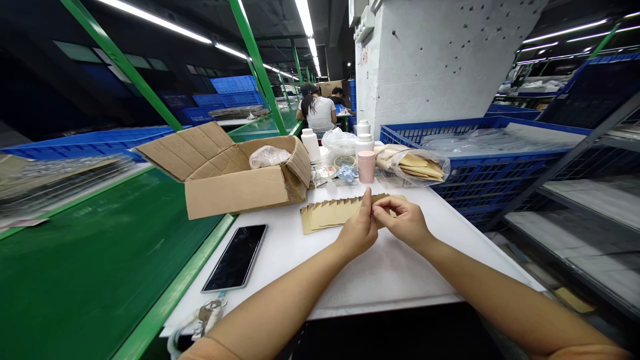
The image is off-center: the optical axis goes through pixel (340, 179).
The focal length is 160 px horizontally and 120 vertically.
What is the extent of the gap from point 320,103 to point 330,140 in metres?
1.27

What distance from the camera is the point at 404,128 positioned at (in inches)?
39.96

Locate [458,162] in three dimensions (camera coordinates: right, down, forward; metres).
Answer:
(0.412, -0.078, 0.560)

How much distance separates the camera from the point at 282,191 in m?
0.35

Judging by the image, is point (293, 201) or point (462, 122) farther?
point (462, 122)

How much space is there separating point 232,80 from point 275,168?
3.00m

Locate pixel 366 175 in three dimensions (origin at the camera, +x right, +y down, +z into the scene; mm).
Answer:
(89, -18, 557)

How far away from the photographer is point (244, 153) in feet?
2.02

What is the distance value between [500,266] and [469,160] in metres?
0.42

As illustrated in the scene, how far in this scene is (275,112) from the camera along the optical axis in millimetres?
990

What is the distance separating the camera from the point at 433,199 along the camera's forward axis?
0.47 metres

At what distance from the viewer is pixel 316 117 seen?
65.19 inches

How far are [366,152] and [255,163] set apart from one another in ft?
1.30

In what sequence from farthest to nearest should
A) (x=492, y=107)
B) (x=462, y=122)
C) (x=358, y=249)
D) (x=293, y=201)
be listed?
1. (x=492, y=107)
2. (x=462, y=122)
3. (x=293, y=201)
4. (x=358, y=249)

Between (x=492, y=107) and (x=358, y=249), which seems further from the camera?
(x=492, y=107)

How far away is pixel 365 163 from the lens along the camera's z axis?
0.53 meters

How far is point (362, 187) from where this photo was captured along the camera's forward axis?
550mm

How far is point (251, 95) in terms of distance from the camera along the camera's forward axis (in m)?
2.38

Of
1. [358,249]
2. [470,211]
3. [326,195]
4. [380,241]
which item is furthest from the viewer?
[470,211]

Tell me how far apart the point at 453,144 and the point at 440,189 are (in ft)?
1.16

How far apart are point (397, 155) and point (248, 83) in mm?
2857

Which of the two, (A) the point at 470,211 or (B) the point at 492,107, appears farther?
(B) the point at 492,107

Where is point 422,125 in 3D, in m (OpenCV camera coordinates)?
(0.540, -0.475, 1.056)
